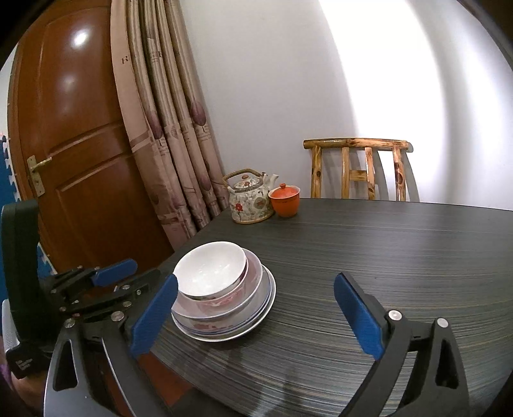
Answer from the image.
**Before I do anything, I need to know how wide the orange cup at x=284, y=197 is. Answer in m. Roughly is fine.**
roughly 0.08 m

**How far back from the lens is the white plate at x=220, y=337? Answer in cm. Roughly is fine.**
roughly 23 cm

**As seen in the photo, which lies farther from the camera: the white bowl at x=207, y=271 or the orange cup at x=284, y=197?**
the orange cup

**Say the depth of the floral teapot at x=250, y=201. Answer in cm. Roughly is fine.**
roughly 54 cm

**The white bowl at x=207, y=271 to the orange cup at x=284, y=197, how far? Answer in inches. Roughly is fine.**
roughly 12 in

